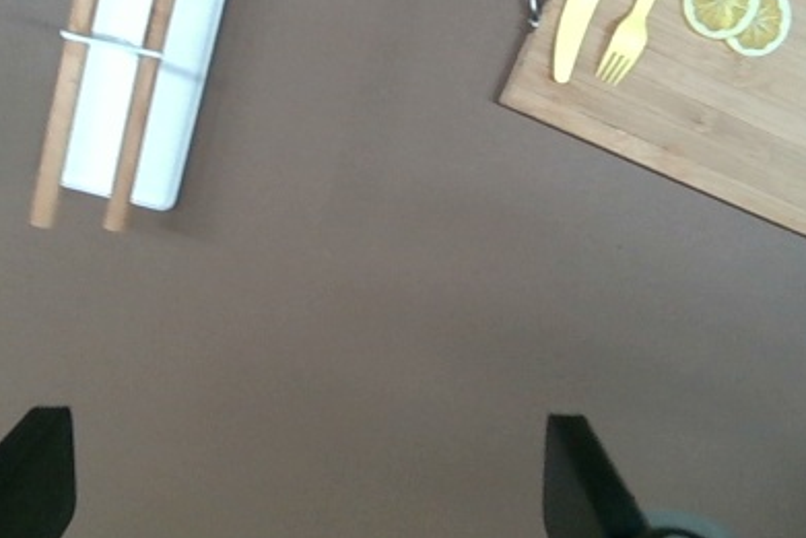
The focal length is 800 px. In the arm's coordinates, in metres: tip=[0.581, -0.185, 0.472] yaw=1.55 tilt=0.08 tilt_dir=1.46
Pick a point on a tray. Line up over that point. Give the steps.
Tray: at (159, 58)
Where the gripper would land: (298, 180)
Error right in the image ≈ -0.089 m
Error up in the image ≈ 0.094 m
Image right, in the arm's axes = (cos(yaw), sin(yaw)) = (cos(1.55), sin(1.55)) = (0.021, 1.000)
Image up, in the arm's axes = (-sin(yaw), cos(yaw)) = (-1.000, 0.021)
Move = error right * image right + error up * image up = -0.089 * (0.021, 1.000) + 0.094 * (-1.000, 0.021) = (-0.096, -0.087) m
New position = tip + move = (0.581, -0.185) + (-0.096, -0.087) = (0.485, -0.272) m
Length of the move = sqrt((-0.096)^2 + (-0.087)^2) = 0.130 m
Lined up to begin with (within 0.02 m)? 0.130 >= 0.02, so no
